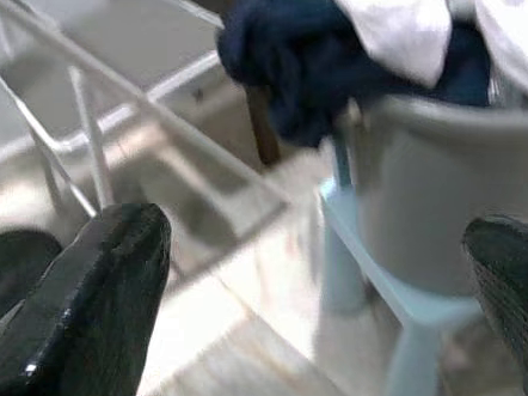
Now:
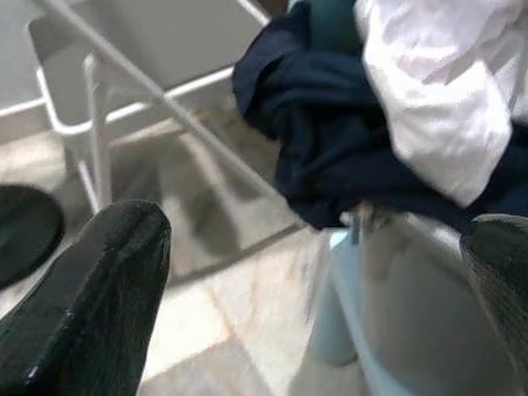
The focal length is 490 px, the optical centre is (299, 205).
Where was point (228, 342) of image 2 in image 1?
[248, 319]
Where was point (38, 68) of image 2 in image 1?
[16, 100]
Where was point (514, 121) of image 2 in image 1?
[451, 12]
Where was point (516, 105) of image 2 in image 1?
[450, 1]
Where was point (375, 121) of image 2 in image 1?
[346, 36]
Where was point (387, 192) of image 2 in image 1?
[368, 85]
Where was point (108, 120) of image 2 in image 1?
[98, 128]
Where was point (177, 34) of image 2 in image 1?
[140, 45]
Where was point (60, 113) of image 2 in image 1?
[52, 132]
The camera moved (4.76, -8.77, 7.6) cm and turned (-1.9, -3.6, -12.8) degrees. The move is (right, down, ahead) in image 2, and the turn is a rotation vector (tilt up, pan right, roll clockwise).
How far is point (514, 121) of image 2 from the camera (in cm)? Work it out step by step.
Match in image 1: (451, 12)
Lens distortion: small
Without the rotation = (451, 12) rotated by (1.9, 3.6, 12.8) degrees = (530, 32)
Disparity in y = 32 - 121 = -89 px
Pixels from centre = 32 - 205 = -173 px
Depth = (focal length · move down - pixels from centre · move ahead) / disparity = (490 · (-8.77) - (-173) · 7.6) / (-89) = (-4297.3 - (-1314.8)) / (-89) = -2982.5 / (-89) = 33.5 cm
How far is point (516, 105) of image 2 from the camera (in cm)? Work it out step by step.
Match in image 1: (450, 1)
Lens distortion: small
Without the rotation = (450, 1) rotated by (1.9, 3.6, 12.8) degrees = (532, 20)
Disparity in y = 20 - 105 = -85 px
Pixels from centre = 20 - 205 = -185 px
Depth = (focal length · move down - pixels from centre · move ahead) / disparity = (490 · (-8.77) - (-185) · 7.6) / (-85) = (-4297.3 - (-1406)) / (-85) = -2891.3 / (-85) = 34.0 cm
